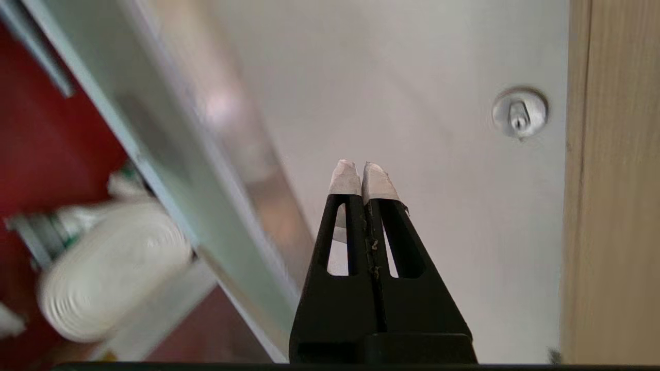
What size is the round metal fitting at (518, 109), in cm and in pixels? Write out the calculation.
Physical span ≈ 5.7 cm
Edges: (502, 92), (539, 131)
Span in pixels = sqrt((539 - 502)^2 + (131 - 92)^2) = 54 px
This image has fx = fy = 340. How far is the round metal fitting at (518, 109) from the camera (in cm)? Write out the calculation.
Depth = focal length * physical span / span in pixels = 340 * 5.7 / 54 = 35.9 cm
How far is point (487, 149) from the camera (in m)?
0.400
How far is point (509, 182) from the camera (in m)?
0.405
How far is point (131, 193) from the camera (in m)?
0.681
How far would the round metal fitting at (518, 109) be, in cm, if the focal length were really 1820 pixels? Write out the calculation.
Depth = focal length * physical span / span in pixels = 1820 * 5.7 / 54 = 192.1 cm
